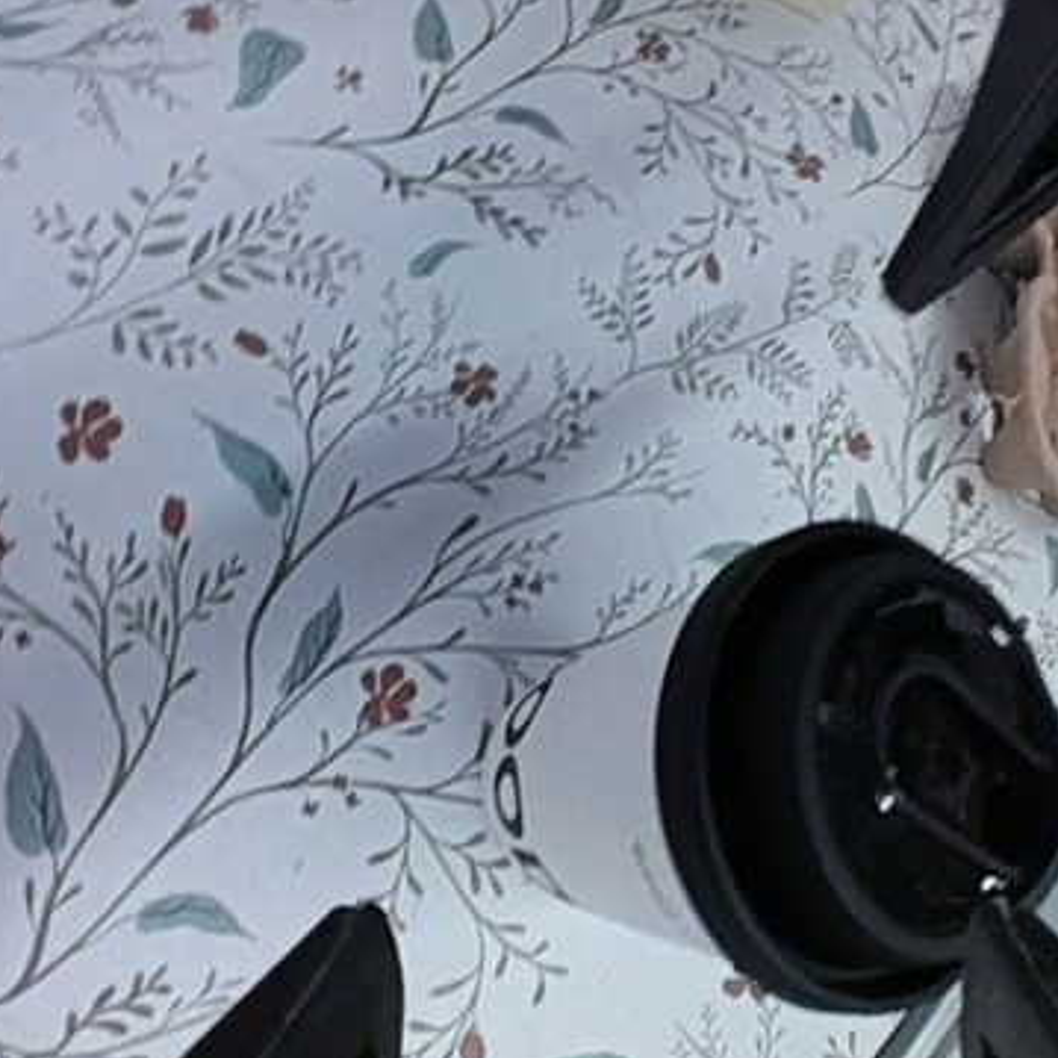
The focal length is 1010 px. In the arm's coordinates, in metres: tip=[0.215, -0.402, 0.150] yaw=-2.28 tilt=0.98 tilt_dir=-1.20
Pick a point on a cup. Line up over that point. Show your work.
Cup: at (794, 782)
Going straight down, the gripper lands at: (312, 869)
Gap right in the picture ≈ 0.038 m
Gap up in the picture ≈ 0.021 m
Picture right, in the arm's axes = (cos(yaw), sin(yaw)) = (cos(-2.28), sin(-2.28)) = (-0.651, -0.759)
Picture up, in the arm's axes = (-sin(yaw), cos(yaw)) = (0.759, -0.651)
Move = gap right × picture right + gap up × picture up = 0.038 × (-0.651, -0.759) + 0.021 × (0.759, -0.651) = (-0.009, -0.043) m
Target = tip + move = (0.215, -0.402) + (-0.009, -0.043) = (0.206, -0.445) m
Distance to move = √((-0.009)² + (-0.043)²) = 0.044 m
Lined up before the move (within 0.02 m)? 0.044 ≥ 0.02, so no
